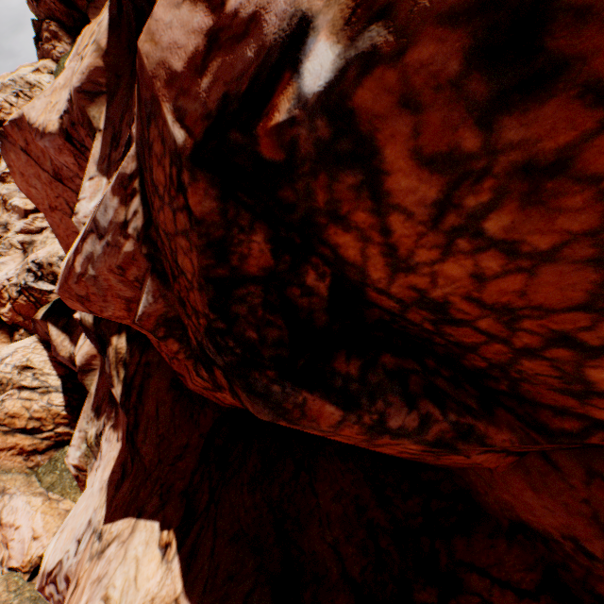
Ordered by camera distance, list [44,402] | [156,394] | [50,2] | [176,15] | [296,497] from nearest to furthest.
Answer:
[176,15] → [296,497] → [156,394] → [44,402] → [50,2]

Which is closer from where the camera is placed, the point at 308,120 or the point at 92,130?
the point at 308,120

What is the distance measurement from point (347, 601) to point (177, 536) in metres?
4.86

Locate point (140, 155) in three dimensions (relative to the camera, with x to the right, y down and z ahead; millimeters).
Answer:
(-2931, -2657, 5469)

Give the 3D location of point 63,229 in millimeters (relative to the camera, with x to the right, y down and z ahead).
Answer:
(-19961, -6048, 25297)

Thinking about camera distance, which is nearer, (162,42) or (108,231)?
(162,42)

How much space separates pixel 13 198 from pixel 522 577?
5530 cm

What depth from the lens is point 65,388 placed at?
27.2 metres

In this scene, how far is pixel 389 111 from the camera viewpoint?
7.02 feet

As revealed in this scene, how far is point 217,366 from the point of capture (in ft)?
17.6

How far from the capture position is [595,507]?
4469 mm

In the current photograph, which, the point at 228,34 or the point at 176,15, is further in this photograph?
the point at 176,15

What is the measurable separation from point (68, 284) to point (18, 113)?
20.1m

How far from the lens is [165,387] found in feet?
40.9

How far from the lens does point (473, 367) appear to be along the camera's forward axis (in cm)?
434

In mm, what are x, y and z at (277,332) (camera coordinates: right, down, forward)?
(-354, 451, 4438)

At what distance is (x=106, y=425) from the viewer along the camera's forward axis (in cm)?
1703

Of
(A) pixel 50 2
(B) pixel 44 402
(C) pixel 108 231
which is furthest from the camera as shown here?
(A) pixel 50 2

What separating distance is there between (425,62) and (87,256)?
26.3 ft

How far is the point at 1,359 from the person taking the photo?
26.4 meters

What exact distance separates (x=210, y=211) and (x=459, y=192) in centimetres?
261

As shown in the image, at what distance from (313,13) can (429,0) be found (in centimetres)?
95

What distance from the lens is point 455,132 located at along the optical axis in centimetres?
210
